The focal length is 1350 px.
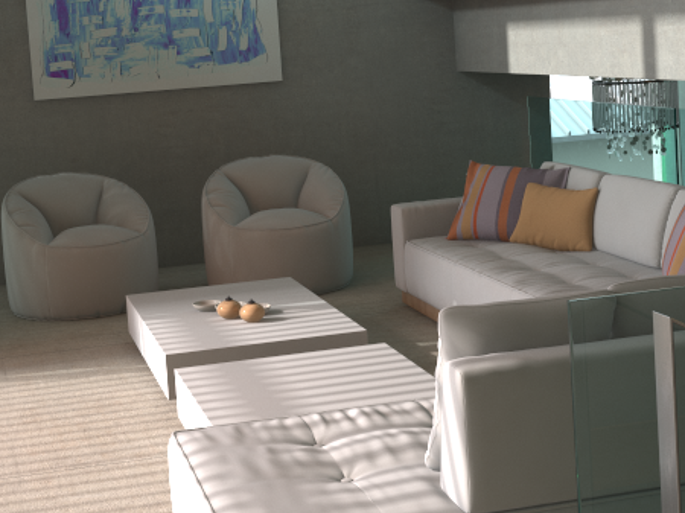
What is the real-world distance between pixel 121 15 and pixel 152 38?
27cm

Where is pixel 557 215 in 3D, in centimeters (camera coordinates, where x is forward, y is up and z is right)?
(686, 21, 108)

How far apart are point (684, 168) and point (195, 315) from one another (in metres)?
3.08

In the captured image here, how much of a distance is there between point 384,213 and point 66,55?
2.53 m

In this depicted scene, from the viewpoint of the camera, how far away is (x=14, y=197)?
8.09 m

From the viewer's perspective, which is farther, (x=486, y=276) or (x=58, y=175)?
(x=58, y=175)

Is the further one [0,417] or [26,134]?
[26,134]

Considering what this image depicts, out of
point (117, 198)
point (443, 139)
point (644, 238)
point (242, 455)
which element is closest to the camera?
point (242, 455)

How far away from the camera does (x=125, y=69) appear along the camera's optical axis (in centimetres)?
903

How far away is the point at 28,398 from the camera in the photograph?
6149mm

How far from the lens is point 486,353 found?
346cm

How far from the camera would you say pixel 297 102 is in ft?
30.9

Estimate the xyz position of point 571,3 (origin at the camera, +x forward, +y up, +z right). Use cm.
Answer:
(780, 147, 133)

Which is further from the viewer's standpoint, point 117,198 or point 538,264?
point 117,198

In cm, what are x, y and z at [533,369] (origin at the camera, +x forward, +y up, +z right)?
(336, -27, 47)

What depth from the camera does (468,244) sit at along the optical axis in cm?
718

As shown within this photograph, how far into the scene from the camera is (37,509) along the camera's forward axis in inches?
185

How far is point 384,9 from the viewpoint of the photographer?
9506 millimetres

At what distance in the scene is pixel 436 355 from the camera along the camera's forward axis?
6491 millimetres

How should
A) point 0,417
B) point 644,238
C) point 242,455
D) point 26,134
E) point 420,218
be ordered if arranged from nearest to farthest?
point 242,455 → point 0,417 → point 644,238 → point 420,218 → point 26,134

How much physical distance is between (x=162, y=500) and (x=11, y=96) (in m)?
4.85

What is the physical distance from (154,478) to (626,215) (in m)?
2.71

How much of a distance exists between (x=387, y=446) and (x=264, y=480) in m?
0.39
